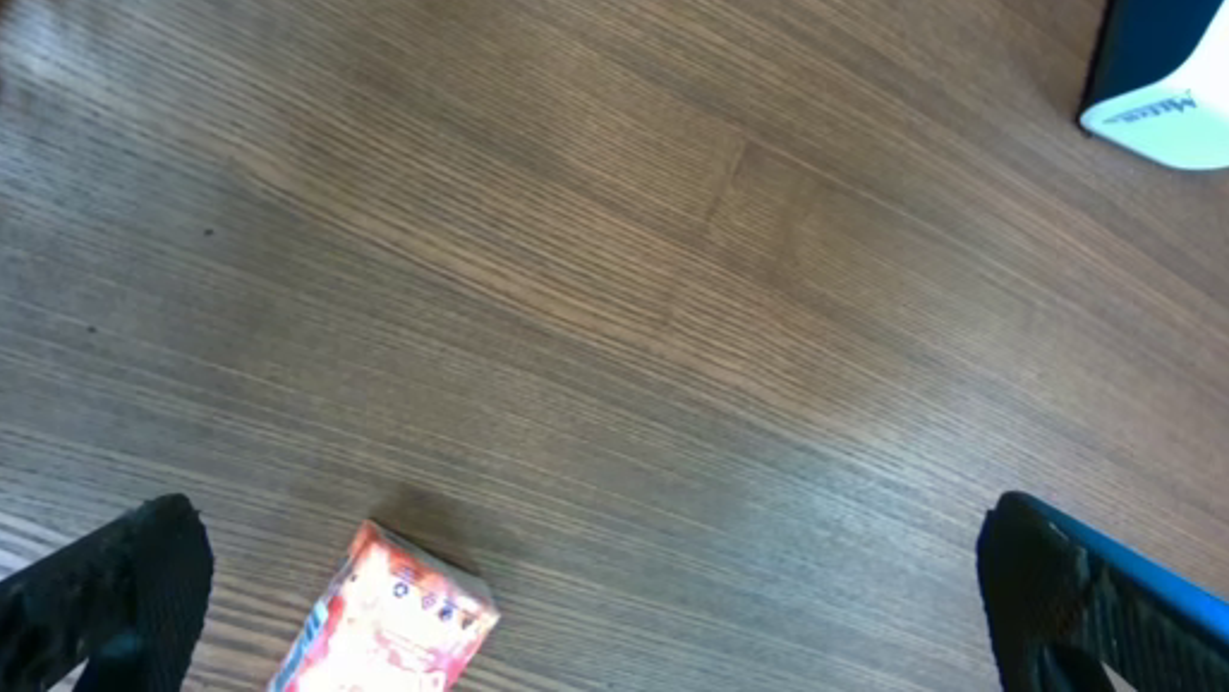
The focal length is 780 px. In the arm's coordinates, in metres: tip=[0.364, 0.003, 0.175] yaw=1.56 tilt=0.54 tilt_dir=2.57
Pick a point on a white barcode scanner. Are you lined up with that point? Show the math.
White barcode scanner: at (1227, 65)
Where the gripper would land: (431, 352)
Offset right in the picture ~ 0.305 m
Offset up in the picture ~ 0.115 m
Picture right, in the arm's axes = (cos(yaw), sin(yaw)) = (cos(1.56), sin(1.56)) = (0.011, 1.000)
Picture up, in the arm's axes = (-sin(yaw), cos(yaw)) = (-1.000, 0.011)
Move = offset right * picture right + offset up * picture up = 0.305 * (0.011, 1.000) + 0.115 * (-1.000, 0.011) = (-0.112, 0.306) m
New position = tip + move = (0.364, 0.003) + (-0.112, 0.306) = (0.252, 0.309) m
Distance to move = sqrt((-0.112)**2 + 0.306**2) = 0.326 m
Lined up (within 0.02 m)? 0.326 >= 0.02, so no
